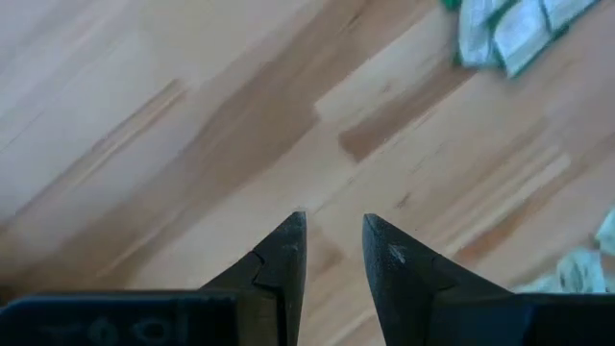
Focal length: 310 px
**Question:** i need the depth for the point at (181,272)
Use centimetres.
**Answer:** Roughly 18.2 centimetres from the viewpoint.

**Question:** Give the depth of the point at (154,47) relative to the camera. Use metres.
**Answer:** I'd say 0.159 metres.

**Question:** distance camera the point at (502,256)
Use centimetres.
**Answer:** Roughly 20.4 centimetres.

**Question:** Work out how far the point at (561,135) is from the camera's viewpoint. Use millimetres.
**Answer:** Roughly 193 millimetres from the viewpoint.

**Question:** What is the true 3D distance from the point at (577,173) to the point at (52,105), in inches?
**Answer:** Close to 12.2 inches.

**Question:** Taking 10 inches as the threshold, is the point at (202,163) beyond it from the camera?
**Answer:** no

